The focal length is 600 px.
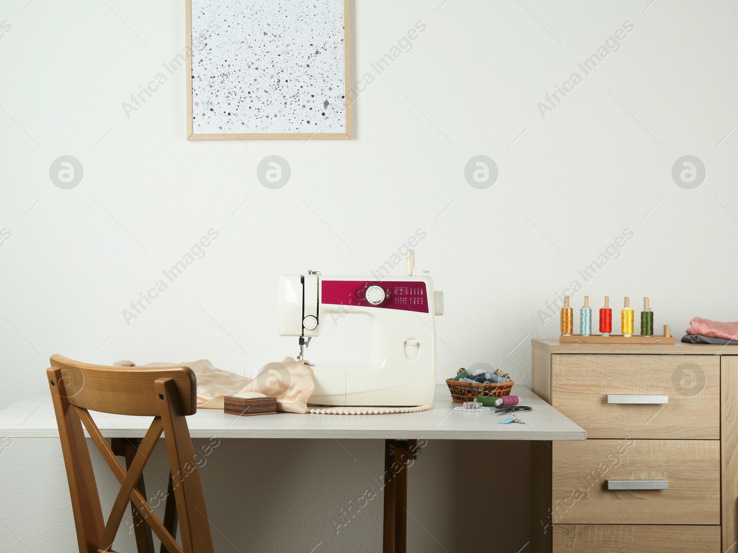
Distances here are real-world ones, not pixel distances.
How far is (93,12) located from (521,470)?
7.89 ft

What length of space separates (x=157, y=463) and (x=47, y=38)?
1688mm

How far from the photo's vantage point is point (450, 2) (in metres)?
2.31

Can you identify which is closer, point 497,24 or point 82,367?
point 82,367

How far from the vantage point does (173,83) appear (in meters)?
2.32

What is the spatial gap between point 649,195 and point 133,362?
200 centimetres

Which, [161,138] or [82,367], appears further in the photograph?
[161,138]

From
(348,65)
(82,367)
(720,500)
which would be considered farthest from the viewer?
(348,65)

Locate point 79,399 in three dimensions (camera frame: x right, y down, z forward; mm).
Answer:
(-614, 261, 1290)

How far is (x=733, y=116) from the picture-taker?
2278mm

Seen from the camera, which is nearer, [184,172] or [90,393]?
[90,393]

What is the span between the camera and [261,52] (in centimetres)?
231

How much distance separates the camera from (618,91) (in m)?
2.30

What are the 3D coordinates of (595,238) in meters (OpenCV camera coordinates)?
(0.86, -0.14, 2.28)

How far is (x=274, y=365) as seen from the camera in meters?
1.71

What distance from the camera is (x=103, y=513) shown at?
7.54ft

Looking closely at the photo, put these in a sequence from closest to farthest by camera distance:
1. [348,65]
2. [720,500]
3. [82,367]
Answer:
[82,367], [720,500], [348,65]

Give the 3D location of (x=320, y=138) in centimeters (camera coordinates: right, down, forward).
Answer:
(-18, -53, 229)

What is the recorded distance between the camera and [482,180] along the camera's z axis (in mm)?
2294

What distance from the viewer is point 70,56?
234 cm

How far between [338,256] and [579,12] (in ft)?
4.30

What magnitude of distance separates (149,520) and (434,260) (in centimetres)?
138

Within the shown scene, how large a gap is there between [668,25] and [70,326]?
8.36ft
